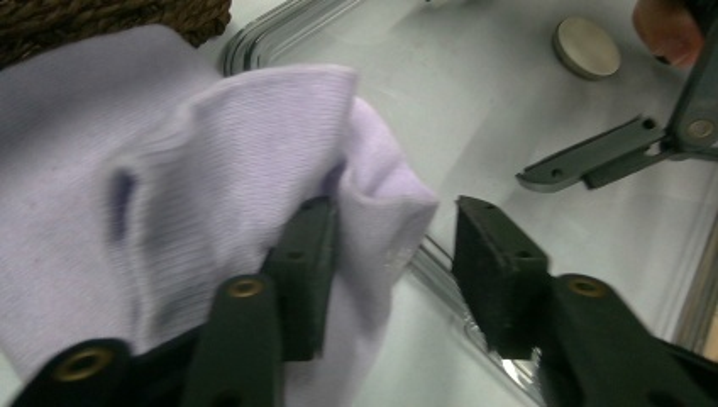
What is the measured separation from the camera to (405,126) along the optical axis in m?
0.141

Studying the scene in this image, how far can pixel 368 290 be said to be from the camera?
99 millimetres

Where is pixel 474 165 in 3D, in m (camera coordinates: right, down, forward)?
(0.045, -0.015, 0.143)

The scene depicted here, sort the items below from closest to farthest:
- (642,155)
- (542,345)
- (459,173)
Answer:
(542,345)
(642,155)
(459,173)

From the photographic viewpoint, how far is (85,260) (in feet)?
0.273

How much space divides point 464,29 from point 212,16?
109 millimetres

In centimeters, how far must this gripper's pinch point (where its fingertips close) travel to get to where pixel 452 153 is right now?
4.7

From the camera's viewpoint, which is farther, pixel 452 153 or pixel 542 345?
pixel 452 153

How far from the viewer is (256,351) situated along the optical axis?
5.3 cm

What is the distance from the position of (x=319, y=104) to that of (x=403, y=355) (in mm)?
78

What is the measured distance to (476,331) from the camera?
11.8 centimetres

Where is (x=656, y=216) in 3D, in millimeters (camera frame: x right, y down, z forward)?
(129, 5, 159)

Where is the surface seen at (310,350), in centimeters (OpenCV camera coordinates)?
(-0.9, 2.6, 6.5)

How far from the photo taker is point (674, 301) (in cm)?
14.6

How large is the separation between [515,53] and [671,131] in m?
0.085

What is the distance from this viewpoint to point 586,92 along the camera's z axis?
0.173m

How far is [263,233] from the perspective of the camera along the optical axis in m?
0.091

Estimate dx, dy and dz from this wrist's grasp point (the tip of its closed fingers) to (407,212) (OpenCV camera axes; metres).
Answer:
(0.003, -0.005, -0.018)

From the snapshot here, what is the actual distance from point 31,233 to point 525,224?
14.8 centimetres

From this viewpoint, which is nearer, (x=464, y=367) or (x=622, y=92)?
(x=464, y=367)

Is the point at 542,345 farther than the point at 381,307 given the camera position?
No

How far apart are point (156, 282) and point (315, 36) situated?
10.8 cm

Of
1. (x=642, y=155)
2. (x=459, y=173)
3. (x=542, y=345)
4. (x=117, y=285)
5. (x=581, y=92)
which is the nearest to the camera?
(x=542, y=345)

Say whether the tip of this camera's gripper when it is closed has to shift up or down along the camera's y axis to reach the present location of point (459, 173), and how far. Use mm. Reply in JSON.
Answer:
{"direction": "up", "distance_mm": 19}

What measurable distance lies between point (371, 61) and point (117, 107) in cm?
9.4

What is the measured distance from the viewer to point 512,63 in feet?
0.551

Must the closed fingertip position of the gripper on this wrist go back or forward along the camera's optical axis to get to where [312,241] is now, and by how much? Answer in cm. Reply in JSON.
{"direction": "back", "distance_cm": 3.5}
